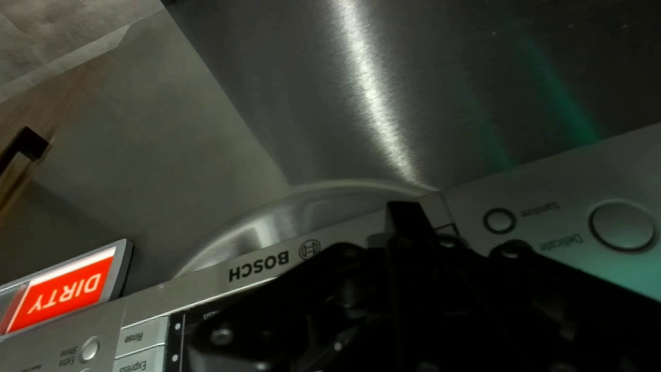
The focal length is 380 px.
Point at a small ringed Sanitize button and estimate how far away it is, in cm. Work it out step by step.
Pixel: (500, 221)
Edges: (497, 234), (501, 208)
Size in pixels = sqrt((501 - 497)^2 + (234 - 208)^2) = 26 px
True size ≈ 1.2 cm
Depth = focal length * true size / size in pixels = 380 * 1.2 / 26 = 17.5 cm
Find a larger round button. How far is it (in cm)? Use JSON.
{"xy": [622, 226], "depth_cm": 14.9}
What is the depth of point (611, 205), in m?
0.155
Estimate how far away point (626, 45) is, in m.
0.227
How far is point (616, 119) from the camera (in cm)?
19.7
